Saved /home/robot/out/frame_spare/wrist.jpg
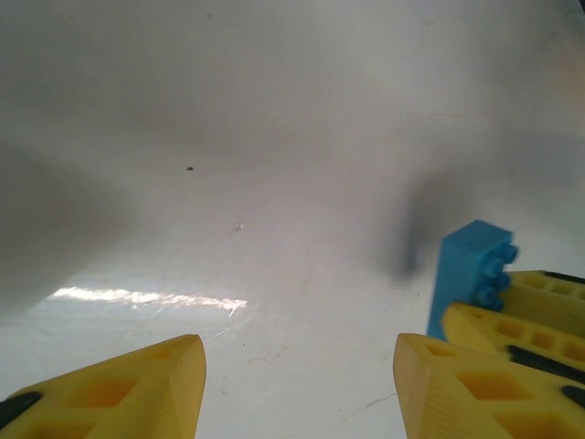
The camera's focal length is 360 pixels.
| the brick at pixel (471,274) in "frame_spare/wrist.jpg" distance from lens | 162 mm |
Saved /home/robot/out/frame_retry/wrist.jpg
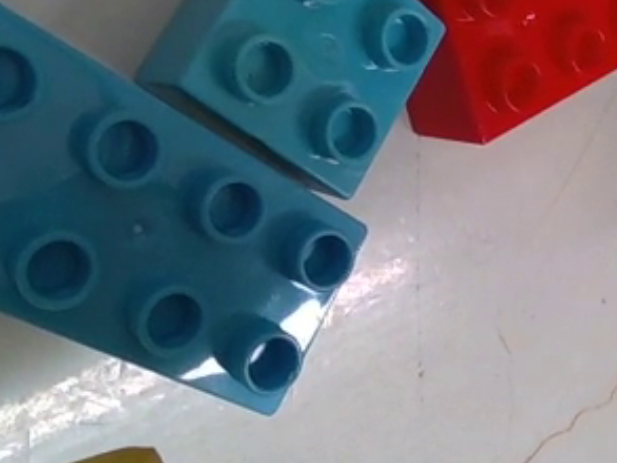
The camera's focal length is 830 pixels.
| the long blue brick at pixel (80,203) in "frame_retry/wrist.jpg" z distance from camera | 103 mm |
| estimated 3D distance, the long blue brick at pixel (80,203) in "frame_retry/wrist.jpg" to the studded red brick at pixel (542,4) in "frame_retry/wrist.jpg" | 80 mm |
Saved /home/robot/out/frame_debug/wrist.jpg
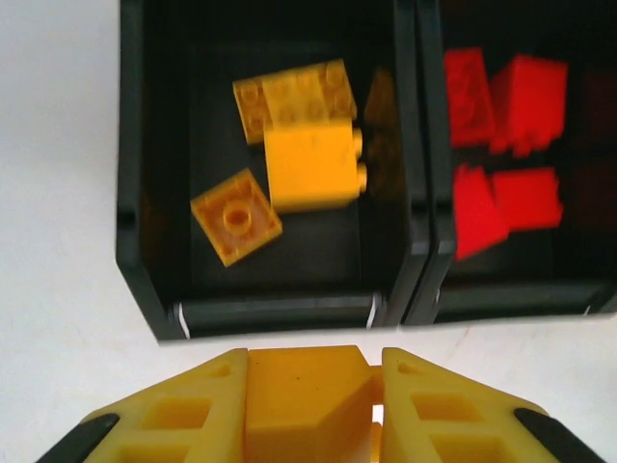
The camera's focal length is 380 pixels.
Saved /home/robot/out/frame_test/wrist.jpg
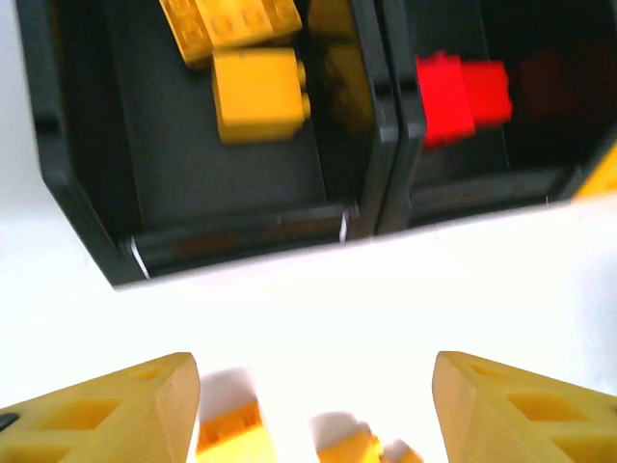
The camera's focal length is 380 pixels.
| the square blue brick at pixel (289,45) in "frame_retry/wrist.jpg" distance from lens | 108 mm |
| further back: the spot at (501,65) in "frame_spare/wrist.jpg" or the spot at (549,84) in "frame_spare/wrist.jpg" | The spot at (549,84) in "frame_spare/wrist.jpg" |
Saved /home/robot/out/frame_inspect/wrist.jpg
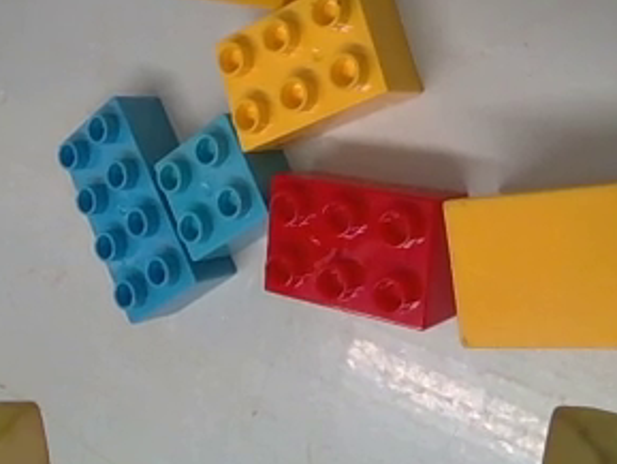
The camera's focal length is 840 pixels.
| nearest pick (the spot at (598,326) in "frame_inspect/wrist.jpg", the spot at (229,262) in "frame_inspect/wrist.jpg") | The spot at (598,326) in "frame_inspect/wrist.jpg" |
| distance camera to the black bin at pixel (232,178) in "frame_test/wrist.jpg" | 201 mm |
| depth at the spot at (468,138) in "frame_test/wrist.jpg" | 232 mm |
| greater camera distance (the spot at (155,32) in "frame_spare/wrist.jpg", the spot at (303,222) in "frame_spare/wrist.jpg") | The spot at (303,222) in "frame_spare/wrist.jpg" |
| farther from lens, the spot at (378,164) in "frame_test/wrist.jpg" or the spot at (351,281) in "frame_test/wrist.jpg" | The spot at (351,281) in "frame_test/wrist.jpg" |
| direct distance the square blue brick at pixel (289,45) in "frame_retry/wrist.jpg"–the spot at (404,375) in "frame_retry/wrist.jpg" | 75 mm |
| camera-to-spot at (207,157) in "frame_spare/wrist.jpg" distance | 124 mm |
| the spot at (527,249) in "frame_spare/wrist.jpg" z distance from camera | 331 mm |
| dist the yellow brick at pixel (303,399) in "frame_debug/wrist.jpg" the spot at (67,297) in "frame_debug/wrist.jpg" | 190 mm |
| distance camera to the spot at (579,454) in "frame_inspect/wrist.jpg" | 88 mm |
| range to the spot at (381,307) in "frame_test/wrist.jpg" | 219 mm |
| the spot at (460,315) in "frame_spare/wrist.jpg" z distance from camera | 164 mm |
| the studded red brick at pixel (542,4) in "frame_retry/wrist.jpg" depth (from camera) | 133 mm |
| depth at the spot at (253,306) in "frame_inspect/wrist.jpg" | 256 mm |
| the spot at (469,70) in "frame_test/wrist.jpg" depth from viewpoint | 214 mm |
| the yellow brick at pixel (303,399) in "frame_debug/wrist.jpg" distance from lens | 76 mm |
